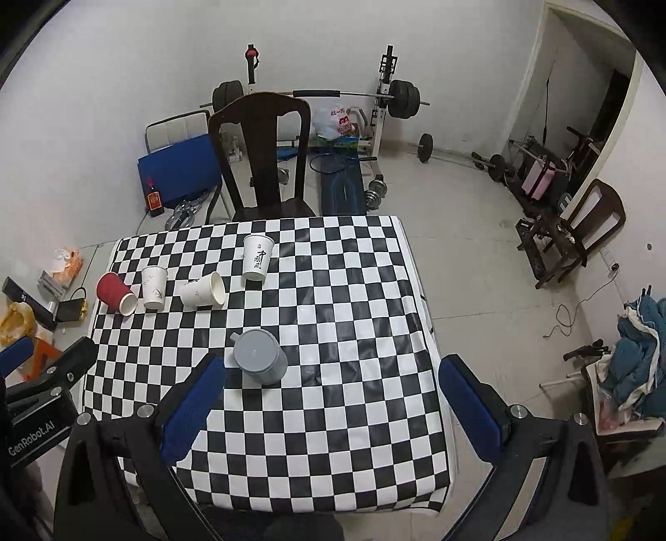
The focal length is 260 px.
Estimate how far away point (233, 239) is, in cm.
49.1
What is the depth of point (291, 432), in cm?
31.5
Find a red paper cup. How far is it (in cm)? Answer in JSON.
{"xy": [114, 294], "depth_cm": 37.6}
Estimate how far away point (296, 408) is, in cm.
33.5
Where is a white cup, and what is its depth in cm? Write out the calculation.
Pixel: (257, 246)
Edge pixels: (254, 280), (260, 234)
Size in pixels = sqrt((260 - 254)^2 + (280 - 234)^2) = 46 px
Physical size ≈ 8.0 cm
Distance from the camera = focal length * physical size / size in pixels = 260 * 8.0 / 46 = 45.2 cm
